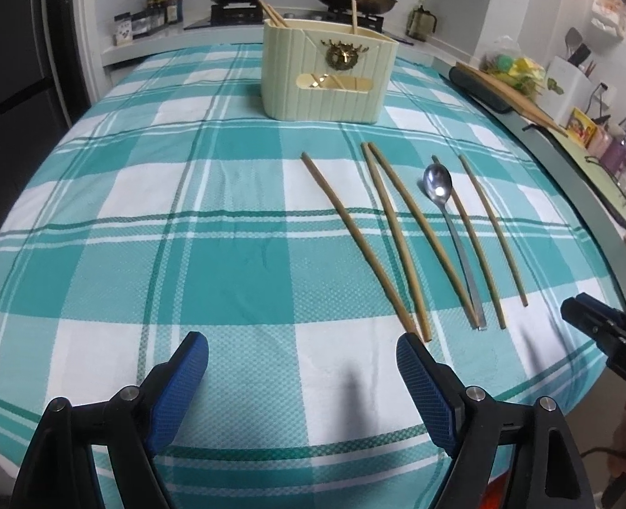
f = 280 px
At what distance from the camera does the point at (78,276) appear?
Options: 6.3 in | 4.2 in
Answer:
6.3 in
What's the camera depth reading for the point at (506,333)?
Options: 7.1 in | 3.5 in
Answer:
7.1 in
how much deeper in the frame is the point at (415,178) than the point at (446,335)
Options: 6.5 in | 1.9 in | 4.3 in | 2.9 in
Answer:
4.3 in
From where this photo was taken, how far away is the point at (188,55)?
Options: 31.9 in | 13.3 in | 20.6 in | 49.4 in
Answer:
20.6 in
Compute the depth of the point at (506,435) in camera coordinates.
Options: 5.8 in | 3.5 in | 2.2 in
Answer:
2.2 in
Is the point at (192,247) less than 10 in out from the lens?
Options: Yes | No
Answer:
Yes
